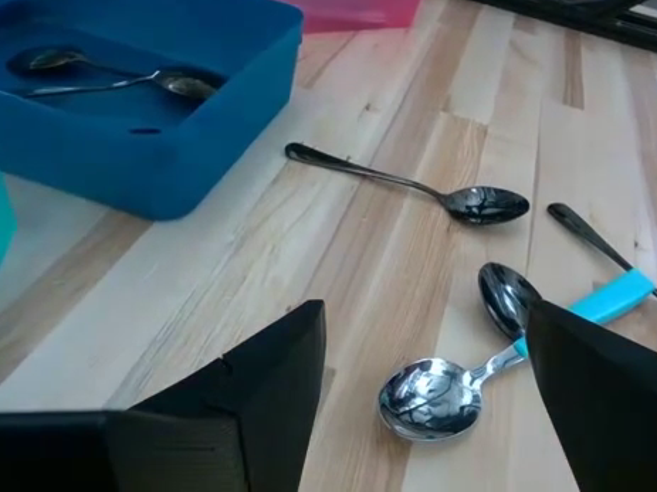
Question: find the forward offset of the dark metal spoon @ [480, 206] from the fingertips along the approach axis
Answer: That'd be 19.8 cm.

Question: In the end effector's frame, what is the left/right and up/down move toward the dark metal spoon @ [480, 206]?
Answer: Aligning the claw with the dark metal spoon @ [480, 206] in the gripper's own frame takes 5.2 cm right and 2.7 cm down.

